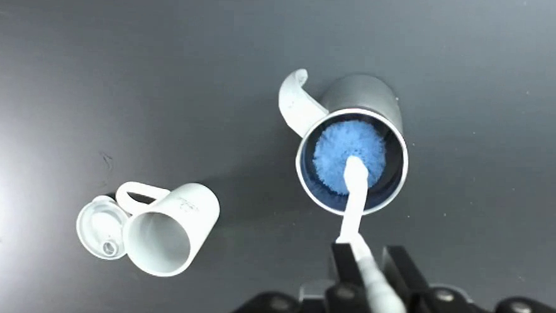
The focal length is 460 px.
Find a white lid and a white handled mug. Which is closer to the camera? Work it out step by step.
White lid: at (100, 216), depth ≈ 66.0 cm
White handled mug: at (168, 252), depth ≈ 57.8 cm
Depths: 57.8 < 66.0
Answer: white handled mug
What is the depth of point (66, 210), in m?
0.68
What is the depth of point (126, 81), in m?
0.59
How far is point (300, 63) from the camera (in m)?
0.55
